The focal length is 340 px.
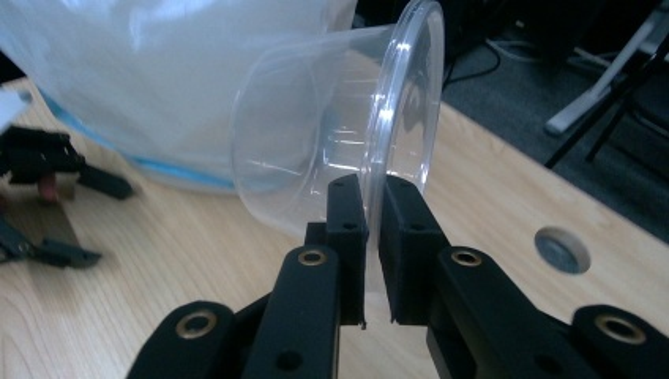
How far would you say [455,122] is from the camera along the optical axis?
42.2 centimetres

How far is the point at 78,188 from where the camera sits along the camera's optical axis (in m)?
0.326

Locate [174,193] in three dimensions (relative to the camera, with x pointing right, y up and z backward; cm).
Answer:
(-15.4, -0.5, -32.9)

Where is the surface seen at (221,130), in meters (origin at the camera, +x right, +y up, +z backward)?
(-0.074, 0.038, -0.225)

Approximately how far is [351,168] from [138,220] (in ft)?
0.713

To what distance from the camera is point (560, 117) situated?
136.0 cm

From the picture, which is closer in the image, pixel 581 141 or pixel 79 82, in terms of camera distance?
pixel 79 82

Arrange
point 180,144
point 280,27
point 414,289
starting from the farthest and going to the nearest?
point 180,144
point 280,27
point 414,289

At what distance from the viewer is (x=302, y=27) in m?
0.188

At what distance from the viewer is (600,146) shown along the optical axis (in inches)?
46.63

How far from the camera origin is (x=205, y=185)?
31.5 centimetres

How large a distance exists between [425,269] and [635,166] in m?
1.604

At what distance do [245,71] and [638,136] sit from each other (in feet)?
5.565

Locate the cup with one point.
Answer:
(316, 142)

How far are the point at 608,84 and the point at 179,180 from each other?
1.837m

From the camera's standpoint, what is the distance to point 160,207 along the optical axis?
318 mm

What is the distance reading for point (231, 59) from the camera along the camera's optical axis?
0.178 meters

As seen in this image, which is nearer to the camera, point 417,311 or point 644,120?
point 417,311
